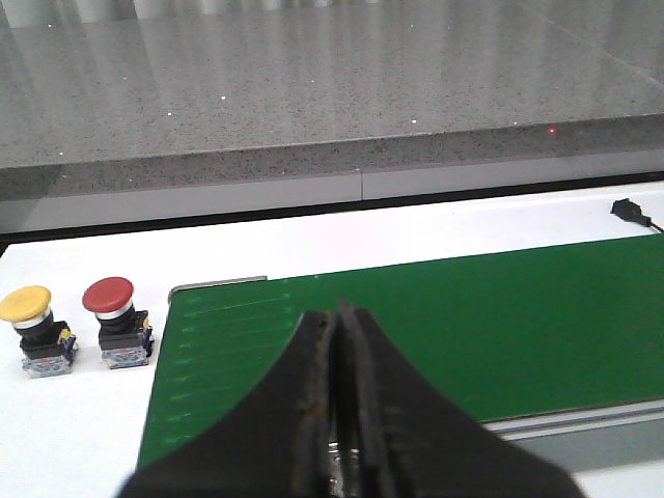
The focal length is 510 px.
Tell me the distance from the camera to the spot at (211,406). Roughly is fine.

13 in

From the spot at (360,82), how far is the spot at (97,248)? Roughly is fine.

15 in

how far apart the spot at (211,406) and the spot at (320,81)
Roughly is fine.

20 in

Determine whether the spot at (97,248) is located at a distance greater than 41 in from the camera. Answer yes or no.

No

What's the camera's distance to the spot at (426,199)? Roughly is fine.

25 in

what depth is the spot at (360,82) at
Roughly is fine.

27 in

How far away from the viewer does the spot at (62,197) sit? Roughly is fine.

23 in

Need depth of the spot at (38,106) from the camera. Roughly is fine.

27 in

